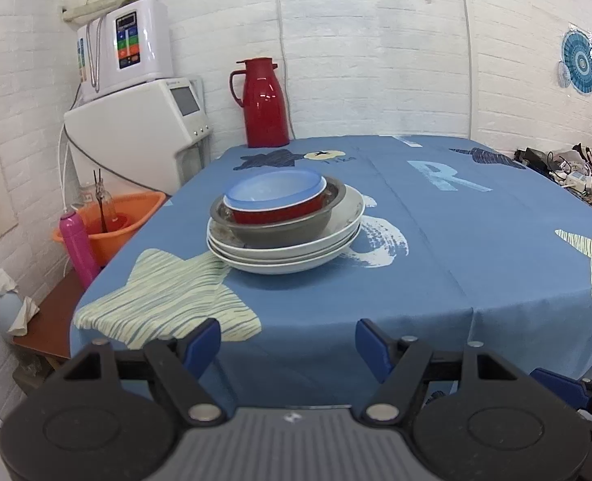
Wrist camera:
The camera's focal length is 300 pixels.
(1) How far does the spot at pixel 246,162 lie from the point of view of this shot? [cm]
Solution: 76.8 cm
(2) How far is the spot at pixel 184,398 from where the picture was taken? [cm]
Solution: 6.2 cm
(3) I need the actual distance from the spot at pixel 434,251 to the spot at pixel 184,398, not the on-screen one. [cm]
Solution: 32.2 cm
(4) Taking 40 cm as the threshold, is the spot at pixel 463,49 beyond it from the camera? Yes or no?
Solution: yes
